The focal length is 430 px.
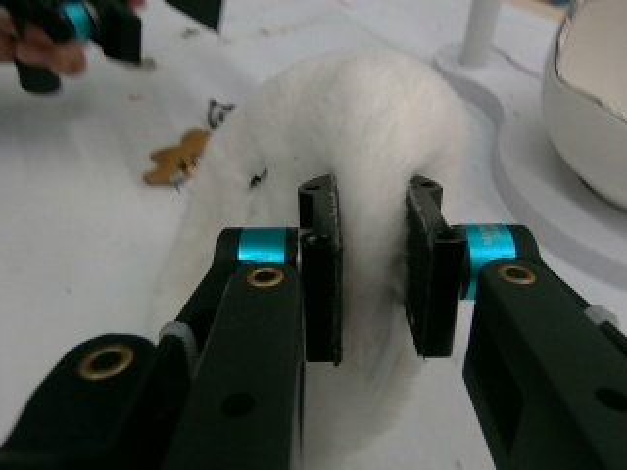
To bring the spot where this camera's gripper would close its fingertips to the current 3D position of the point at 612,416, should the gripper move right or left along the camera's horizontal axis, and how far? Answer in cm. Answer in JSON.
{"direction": "right", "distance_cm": 2.0}

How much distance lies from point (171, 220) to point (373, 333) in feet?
0.53

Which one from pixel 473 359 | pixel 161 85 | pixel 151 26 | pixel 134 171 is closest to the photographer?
pixel 473 359

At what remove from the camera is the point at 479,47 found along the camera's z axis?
29.7 cm

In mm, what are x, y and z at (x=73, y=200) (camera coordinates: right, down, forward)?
(-141, -20, 256)

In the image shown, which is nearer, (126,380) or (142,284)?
(126,380)

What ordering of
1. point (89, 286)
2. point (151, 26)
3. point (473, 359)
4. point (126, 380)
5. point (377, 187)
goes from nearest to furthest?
point (126, 380)
point (473, 359)
point (377, 187)
point (89, 286)
point (151, 26)

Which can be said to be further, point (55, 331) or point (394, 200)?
point (55, 331)

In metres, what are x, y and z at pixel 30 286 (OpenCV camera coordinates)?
(-0.139, 0.026, 0.215)

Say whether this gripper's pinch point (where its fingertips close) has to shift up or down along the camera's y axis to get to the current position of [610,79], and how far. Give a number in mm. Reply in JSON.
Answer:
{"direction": "up", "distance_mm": 86}

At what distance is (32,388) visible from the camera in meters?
0.18

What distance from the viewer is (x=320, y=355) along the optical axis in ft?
0.31

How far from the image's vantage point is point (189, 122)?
11.96 inches

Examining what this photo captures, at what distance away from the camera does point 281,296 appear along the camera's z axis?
0.07 meters

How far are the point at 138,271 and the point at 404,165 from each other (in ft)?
0.52

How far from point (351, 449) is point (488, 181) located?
168 mm

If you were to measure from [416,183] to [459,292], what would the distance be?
0.112ft

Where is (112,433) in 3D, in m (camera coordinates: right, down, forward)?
(-0.022, 0.022, 0.047)

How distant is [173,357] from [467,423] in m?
0.13

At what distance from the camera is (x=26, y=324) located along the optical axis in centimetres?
20.1

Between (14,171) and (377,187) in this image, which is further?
(14,171)

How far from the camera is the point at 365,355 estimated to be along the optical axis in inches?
4.57

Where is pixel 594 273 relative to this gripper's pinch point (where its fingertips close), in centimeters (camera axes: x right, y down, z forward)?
(11.8, 1.2, 8.1)

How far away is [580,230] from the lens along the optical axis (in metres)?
0.20

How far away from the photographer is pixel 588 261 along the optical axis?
19.3 centimetres

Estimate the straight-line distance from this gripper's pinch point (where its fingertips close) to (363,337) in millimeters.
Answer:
22

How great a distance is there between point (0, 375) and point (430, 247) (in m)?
0.19
